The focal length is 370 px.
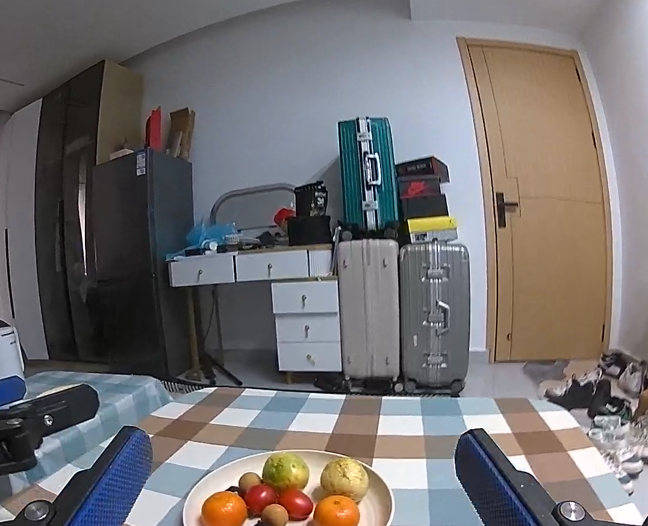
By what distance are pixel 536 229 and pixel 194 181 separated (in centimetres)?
249.5

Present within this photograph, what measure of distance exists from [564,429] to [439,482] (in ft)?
0.790

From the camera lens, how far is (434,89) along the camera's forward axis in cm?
236.3

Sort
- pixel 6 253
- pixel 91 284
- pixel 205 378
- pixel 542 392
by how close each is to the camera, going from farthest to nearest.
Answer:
1. pixel 6 253
2. pixel 91 284
3. pixel 205 378
4. pixel 542 392

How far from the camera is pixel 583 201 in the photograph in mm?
2182

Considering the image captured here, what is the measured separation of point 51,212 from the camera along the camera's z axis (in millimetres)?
2496

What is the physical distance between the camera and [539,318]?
2.261 meters

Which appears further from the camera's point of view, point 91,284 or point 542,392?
point 91,284

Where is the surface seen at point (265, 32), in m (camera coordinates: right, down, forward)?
(-0.436, -1.922, 2.581)

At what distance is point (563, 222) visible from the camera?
2.215m

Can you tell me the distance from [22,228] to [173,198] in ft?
5.692

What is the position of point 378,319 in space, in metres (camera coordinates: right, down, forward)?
(0.284, 0.291, 1.896)

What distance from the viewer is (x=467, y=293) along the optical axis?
5.894 ft

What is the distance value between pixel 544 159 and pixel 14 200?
4.485m

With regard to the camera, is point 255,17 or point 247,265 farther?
point 255,17

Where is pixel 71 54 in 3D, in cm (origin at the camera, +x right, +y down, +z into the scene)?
(-209.0, -195.4, 227.8)

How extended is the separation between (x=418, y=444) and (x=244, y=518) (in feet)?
0.862

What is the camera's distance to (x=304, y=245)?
6.743ft

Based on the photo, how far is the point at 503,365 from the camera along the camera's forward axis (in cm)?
222.5

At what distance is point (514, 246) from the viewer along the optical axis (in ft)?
7.511

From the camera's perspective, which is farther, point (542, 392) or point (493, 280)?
point (493, 280)

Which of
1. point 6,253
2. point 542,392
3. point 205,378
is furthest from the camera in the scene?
point 6,253

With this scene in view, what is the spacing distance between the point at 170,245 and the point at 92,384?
1464 mm
